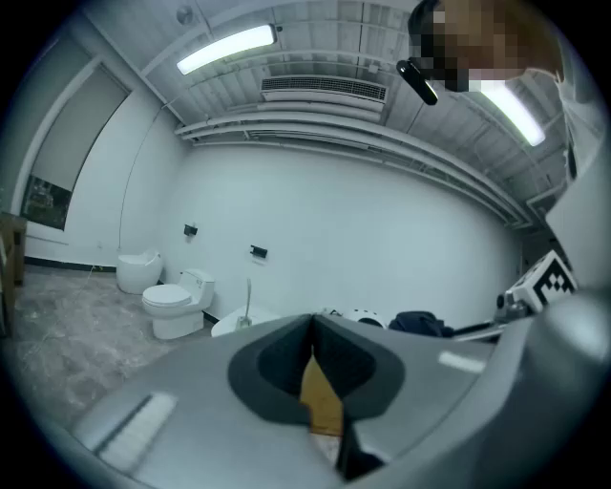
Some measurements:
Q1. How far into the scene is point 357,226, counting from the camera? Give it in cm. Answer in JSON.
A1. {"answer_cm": 152.6}

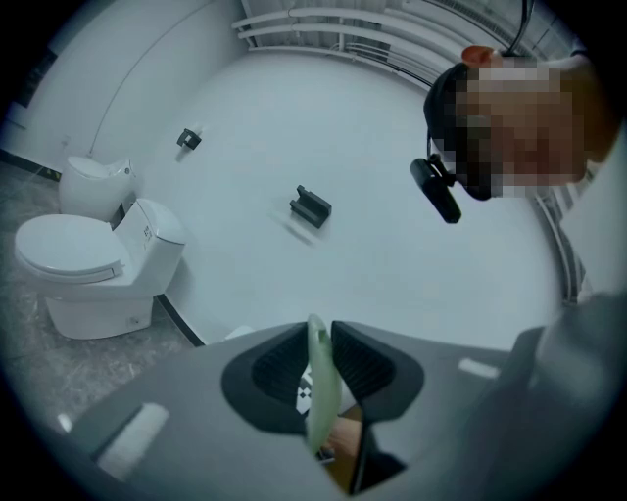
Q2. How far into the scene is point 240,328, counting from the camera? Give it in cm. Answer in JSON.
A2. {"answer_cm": 50.7}

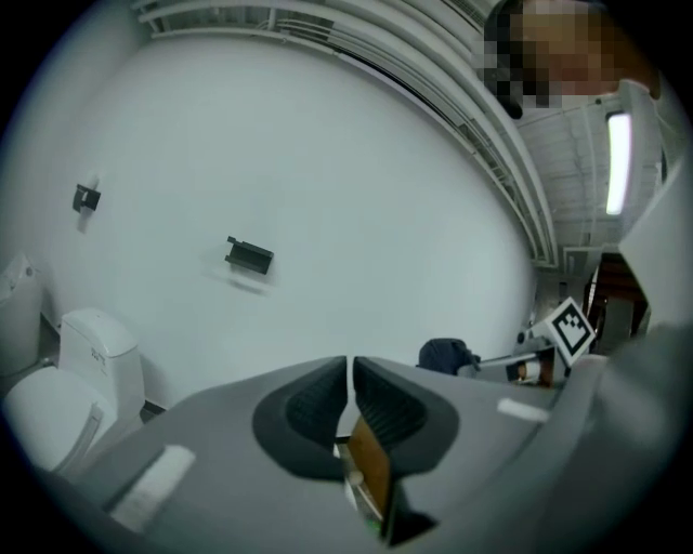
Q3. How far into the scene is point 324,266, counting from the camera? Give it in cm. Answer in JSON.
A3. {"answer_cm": 73.7}

